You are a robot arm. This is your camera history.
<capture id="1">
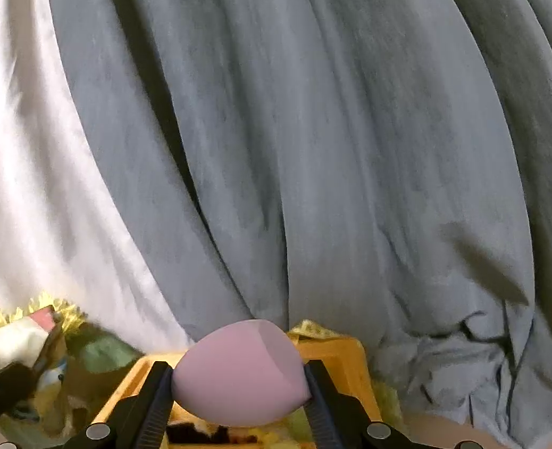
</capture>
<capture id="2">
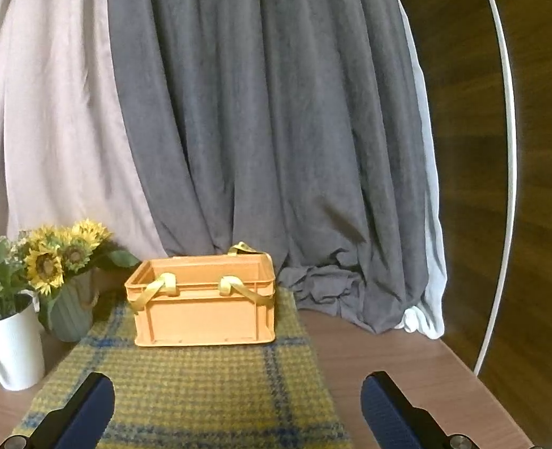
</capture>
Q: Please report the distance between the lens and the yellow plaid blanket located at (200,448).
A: The scene depth at the yellow plaid blanket located at (200,448) is 14.0 inches.
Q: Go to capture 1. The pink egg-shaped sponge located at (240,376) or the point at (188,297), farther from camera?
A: Seen from the camera, of the pink egg-shaped sponge located at (240,376) and the point at (188,297) the further one is the point at (188,297).
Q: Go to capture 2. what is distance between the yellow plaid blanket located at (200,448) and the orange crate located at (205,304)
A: The estimated distance from the orange crate located at (205,304) to the yellow plaid blanket located at (200,448) is 11.5 inches.
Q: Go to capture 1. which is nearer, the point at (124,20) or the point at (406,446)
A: When the point at (124,20) and the point at (406,446) are compared by distance to the camera, the closer is the point at (406,446).
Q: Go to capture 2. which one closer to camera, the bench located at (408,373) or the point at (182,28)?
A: For the bench located at (408,373) versus the point at (182,28), closer to the camera is the bench located at (408,373).
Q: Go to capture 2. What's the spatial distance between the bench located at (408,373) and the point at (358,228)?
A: Straight-line distance, the bench located at (408,373) to the point at (358,228): 13.0 inches.
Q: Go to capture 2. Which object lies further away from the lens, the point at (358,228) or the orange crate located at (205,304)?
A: For the point at (358,228) versus the orange crate located at (205,304), the deeper object is the point at (358,228).
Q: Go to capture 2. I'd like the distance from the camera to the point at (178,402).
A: Measured from the camera, the point at (178,402) is 17.7 inches away.
